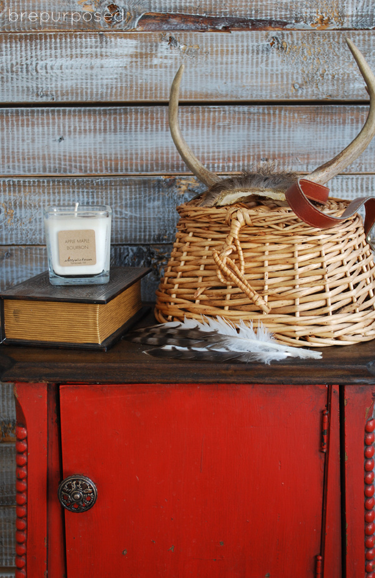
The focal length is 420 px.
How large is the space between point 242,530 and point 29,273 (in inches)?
32.9

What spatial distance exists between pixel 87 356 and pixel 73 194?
58 centimetres

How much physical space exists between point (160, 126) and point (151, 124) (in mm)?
23

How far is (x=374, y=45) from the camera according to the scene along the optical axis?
1.08m

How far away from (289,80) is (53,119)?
62 centimetres

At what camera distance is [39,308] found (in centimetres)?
72

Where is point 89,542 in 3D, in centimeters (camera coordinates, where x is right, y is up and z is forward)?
(-16, -41, 69)

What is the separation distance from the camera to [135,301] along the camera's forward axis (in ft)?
2.99

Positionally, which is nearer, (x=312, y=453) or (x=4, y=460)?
(x=312, y=453)

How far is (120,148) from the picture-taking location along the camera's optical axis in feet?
3.68

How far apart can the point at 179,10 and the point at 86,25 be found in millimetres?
241

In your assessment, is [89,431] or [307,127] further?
[307,127]

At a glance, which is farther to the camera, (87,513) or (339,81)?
(339,81)

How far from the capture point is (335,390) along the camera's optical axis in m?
0.66

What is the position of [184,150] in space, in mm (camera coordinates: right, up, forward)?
(-6, 283, 867)

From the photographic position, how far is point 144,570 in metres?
0.69

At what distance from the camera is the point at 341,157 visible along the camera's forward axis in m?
0.78

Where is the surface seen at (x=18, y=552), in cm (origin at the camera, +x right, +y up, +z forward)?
(-28, -43, 69)

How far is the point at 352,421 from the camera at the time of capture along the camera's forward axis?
66 cm

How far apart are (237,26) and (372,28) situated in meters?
0.34

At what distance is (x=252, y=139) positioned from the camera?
3.66 feet
